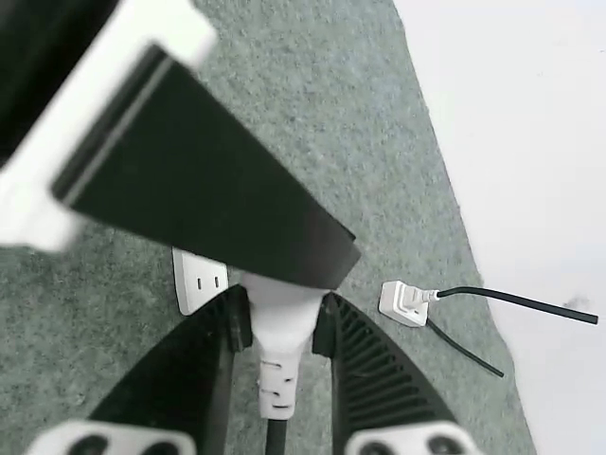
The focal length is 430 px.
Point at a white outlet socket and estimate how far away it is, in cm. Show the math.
Location: (201, 277)
Edges: (176, 282), (227, 278)
Size in the image = sqrt((227 - 176)^2 + (282 - 278)^2) = 51 px
Actual size ≈ 3.2 cm
Distance from the camera = focal length * actual size / size in the image = 430 * 3.2 / 51 = 27.0 cm
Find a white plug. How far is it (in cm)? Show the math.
Location: (402, 302)
Edges: (380, 297), (427, 309)
Size in the image = sqrt((427 - 380)^2 + (309 - 297)^2) = 49 px
Actual size ≈ 4.6 cm
Distance from the camera = focal length * actual size / size in the image = 430 * 4.6 / 49 = 40.4 cm
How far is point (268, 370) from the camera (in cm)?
12.3
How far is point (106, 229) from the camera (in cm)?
26.8
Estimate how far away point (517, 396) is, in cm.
50.6
